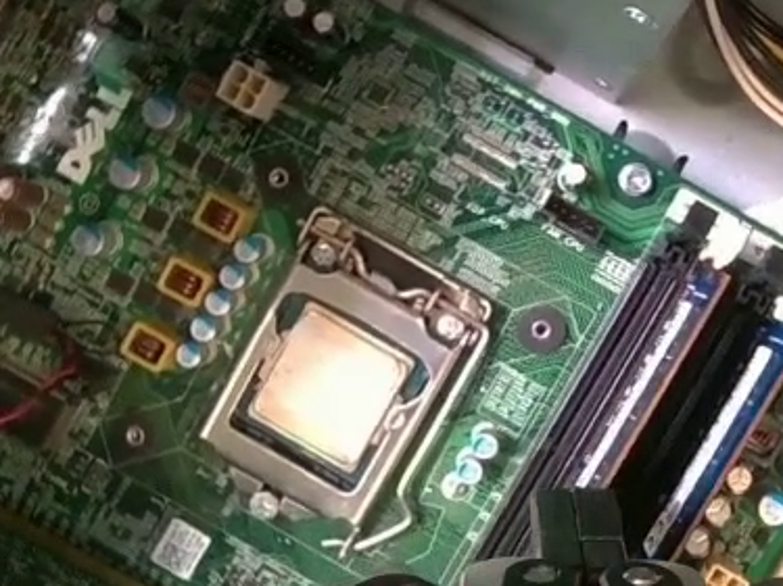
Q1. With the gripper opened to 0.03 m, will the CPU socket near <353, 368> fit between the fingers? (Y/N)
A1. N.

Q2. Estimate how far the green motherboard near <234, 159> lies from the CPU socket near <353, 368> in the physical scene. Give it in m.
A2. Roughly 0.060 m.

